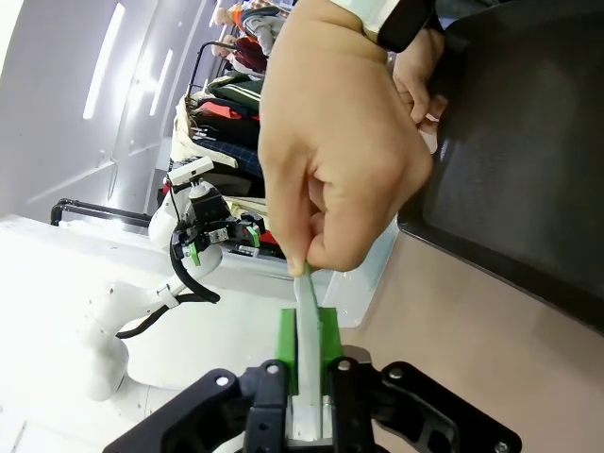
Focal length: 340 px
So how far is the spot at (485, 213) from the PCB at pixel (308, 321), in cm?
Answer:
Close to 26 centimeters.
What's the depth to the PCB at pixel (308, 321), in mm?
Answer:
It's 136 millimeters away.
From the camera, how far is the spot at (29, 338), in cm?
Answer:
I'd say 152 centimeters.
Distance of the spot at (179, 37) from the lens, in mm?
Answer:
Approximately 4661 millimeters.
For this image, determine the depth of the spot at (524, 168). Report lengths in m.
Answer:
It's roughly 0.27 meters from the lens.
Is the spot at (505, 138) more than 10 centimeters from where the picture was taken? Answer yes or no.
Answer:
yes
